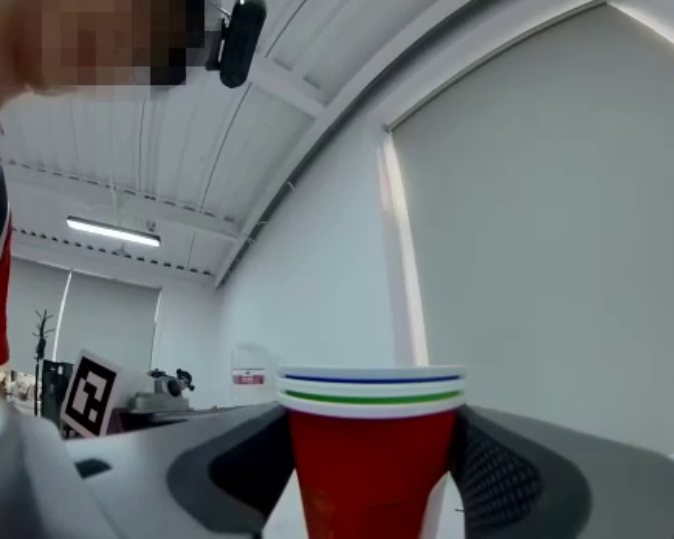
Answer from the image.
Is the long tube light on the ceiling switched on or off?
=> The tube light is switched on.
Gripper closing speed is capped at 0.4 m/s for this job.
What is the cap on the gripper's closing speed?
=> The closing speed is capped at 0.4 m/s.
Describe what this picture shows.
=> A gripper's jaws are around a red item with white rims striped in blue and green, in a pale room with a ribbed ceiling and large grey panels on the walls.
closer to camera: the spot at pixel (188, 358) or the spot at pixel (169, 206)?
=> The spot at pixel (169, 206).
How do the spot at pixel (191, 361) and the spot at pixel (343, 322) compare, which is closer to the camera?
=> The spot at pixel (343, 322).
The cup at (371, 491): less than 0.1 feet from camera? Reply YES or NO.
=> NO.
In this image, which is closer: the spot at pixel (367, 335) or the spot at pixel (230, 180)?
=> The spot at pixel (367, 335).
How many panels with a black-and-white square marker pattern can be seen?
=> Just one
